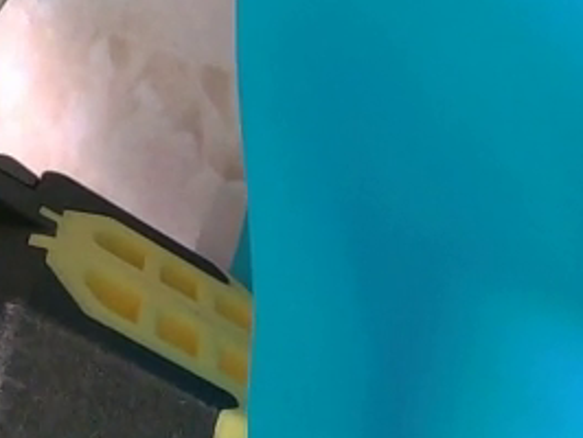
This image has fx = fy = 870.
farthest of the spot at [476, 110] and the spot at [86, 156] = the spot at [86, 156]
the spot at [465, 390] z distance from camera = 13.6 centimeters
straight-line distance the spot at [465, 390] to the spot at [476, 110] = 4.4 centimeters
spatial distance the spot at [542, 423] to the spot at [378, 377] = 3.0 centimeters
measured depth of the spot at [325, 399] = 14.8 centimeters
the spot at [507, 160] camera distance = 13.2 centimeters
